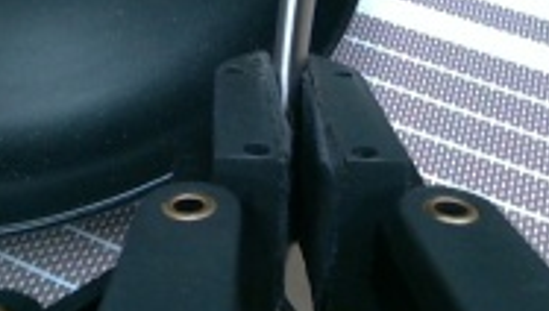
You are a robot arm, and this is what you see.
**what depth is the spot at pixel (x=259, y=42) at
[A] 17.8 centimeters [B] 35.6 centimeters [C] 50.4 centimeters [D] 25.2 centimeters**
[A]

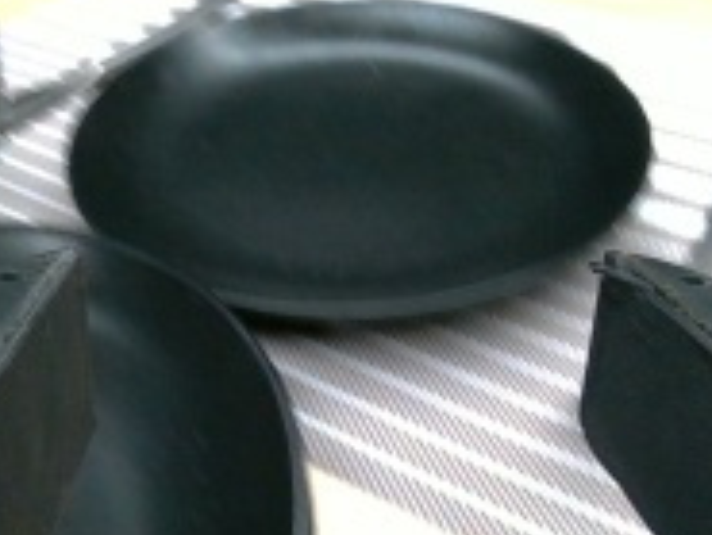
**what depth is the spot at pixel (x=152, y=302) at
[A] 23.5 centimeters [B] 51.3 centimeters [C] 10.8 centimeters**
[A]

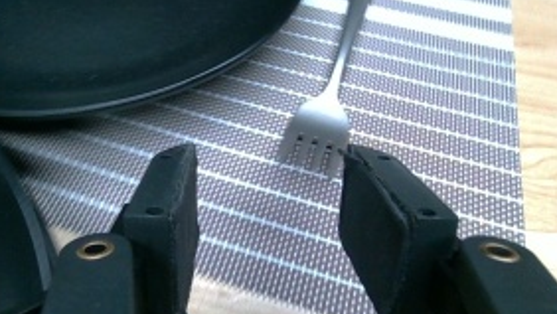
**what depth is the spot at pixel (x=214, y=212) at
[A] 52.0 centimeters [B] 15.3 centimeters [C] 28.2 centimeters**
[B]

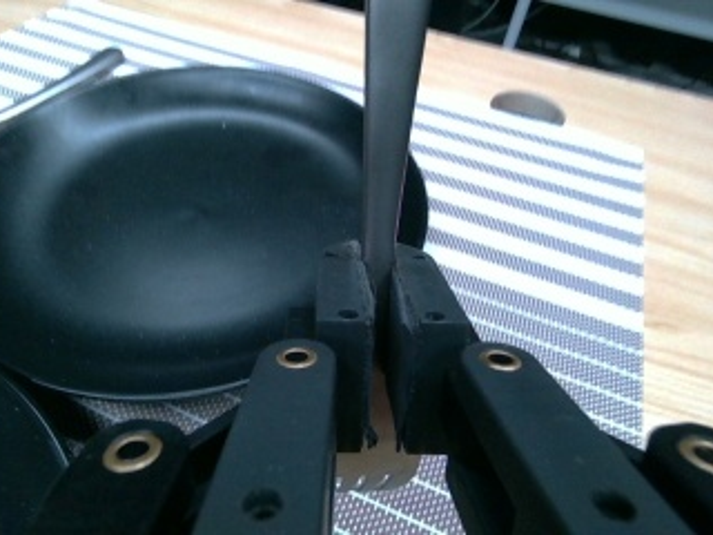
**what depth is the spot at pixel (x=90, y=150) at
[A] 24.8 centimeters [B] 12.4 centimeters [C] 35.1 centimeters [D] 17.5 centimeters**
[A]

